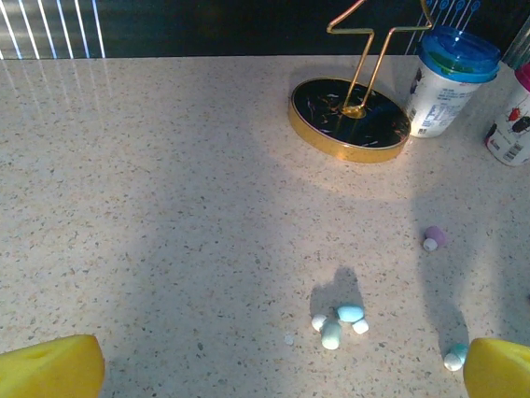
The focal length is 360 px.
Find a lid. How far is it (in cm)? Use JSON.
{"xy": [454, 53], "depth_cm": 40.4}
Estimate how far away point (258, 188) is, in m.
0.363
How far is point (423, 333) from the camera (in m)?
0.292
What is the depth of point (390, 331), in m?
0.288
